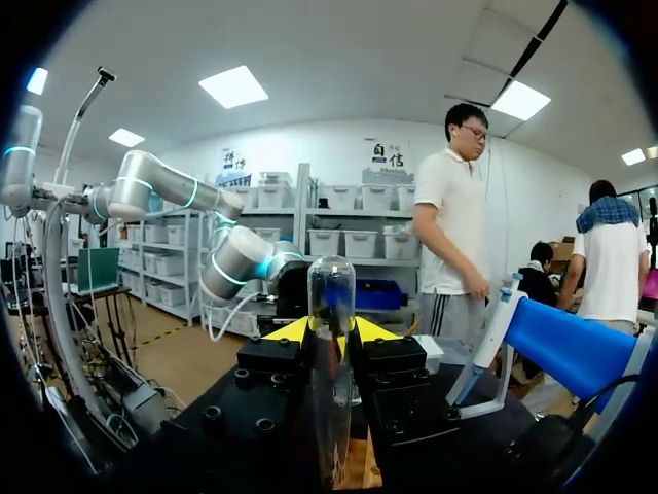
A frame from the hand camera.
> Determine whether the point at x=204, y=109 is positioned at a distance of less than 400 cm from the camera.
Yes.
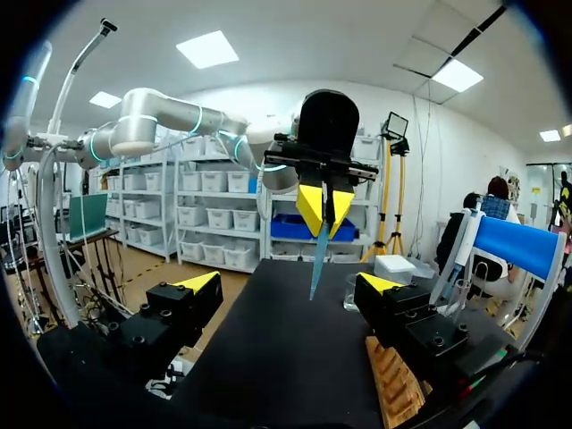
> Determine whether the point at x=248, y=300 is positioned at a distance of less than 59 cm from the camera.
Yes.
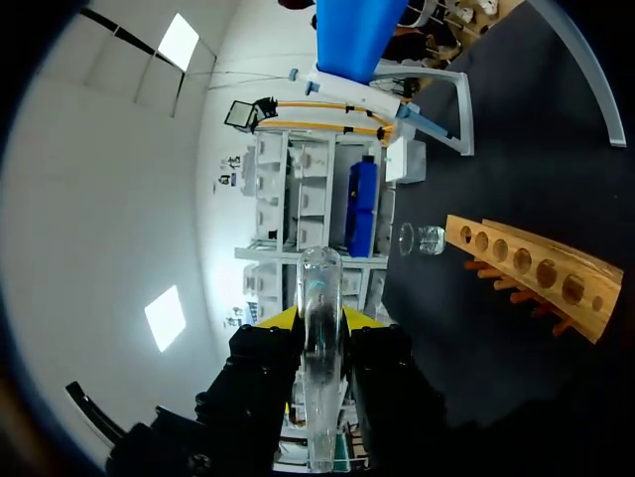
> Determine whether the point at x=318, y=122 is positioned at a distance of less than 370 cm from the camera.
Yes.
